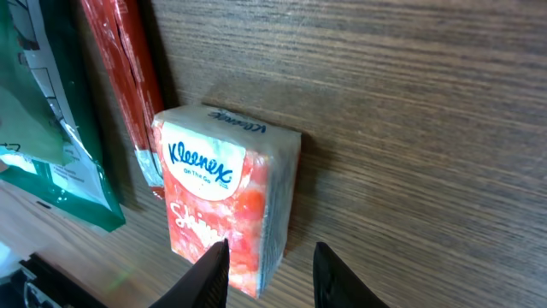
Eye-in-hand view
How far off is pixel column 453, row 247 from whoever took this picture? 9.6 cm
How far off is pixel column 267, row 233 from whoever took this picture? 10.5 cm
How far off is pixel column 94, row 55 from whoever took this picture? 14.6 cm
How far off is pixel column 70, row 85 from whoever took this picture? 14.7 cm
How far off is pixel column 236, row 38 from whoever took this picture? 10.2 cm
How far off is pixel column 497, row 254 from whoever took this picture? 9.0 cm
